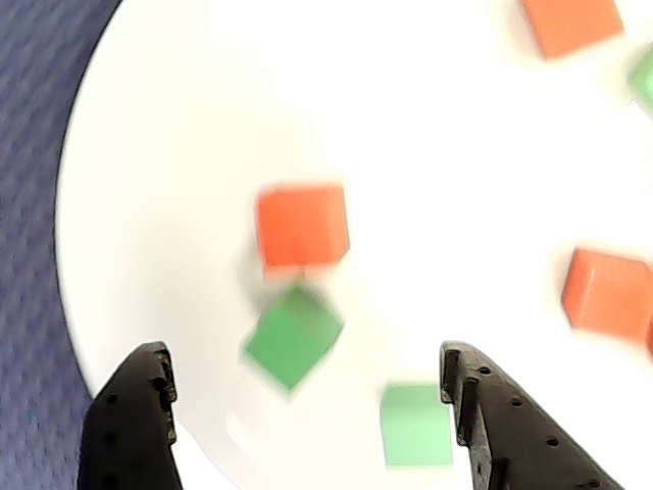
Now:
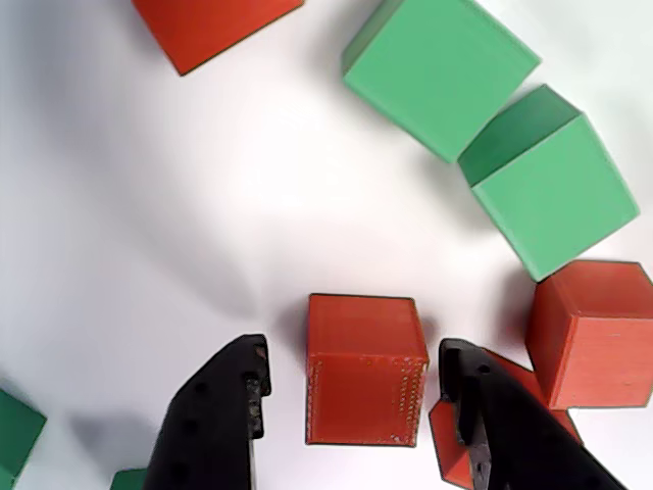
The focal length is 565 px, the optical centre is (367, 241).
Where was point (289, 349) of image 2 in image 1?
[545, 283]
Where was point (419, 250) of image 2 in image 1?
[630, 225]
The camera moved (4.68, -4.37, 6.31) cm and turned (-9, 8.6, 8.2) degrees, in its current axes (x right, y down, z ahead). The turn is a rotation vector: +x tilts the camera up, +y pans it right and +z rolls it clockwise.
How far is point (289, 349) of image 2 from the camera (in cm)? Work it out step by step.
Same point in image 1: (545, 283)
Lens distortion: too large to triangulate
Estimated depth ≈ 11.6 cm
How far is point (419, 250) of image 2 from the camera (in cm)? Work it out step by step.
Same point in image 1: (630, 225)
Lens distortion: too large to triangulate
Estimated depth ≈ 10.8 cm
